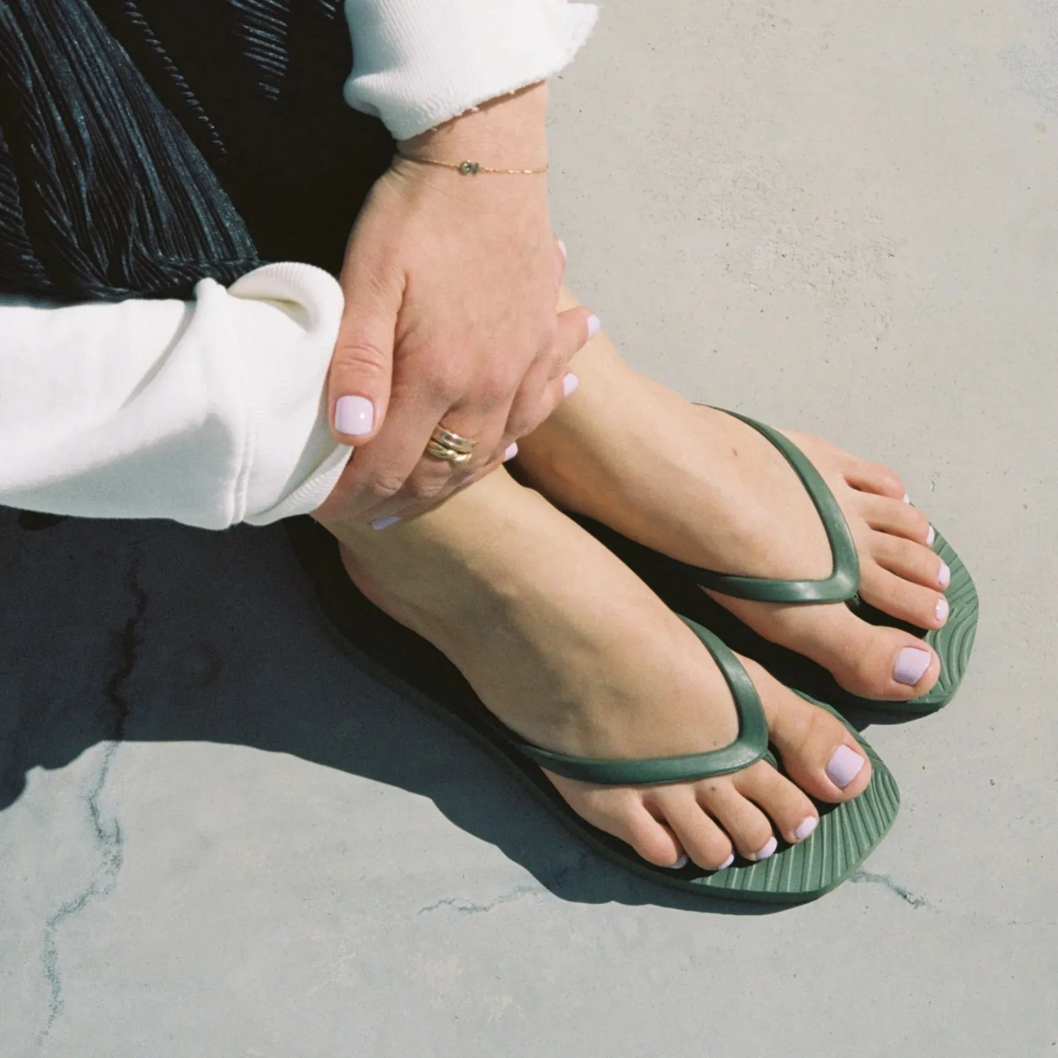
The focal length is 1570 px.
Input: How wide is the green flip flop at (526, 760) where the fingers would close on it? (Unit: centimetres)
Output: Maybe 8.7 cm.
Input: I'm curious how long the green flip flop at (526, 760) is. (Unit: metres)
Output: Roughly 0.240 m.
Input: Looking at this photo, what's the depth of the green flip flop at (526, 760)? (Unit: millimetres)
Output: Close to 574 mm.
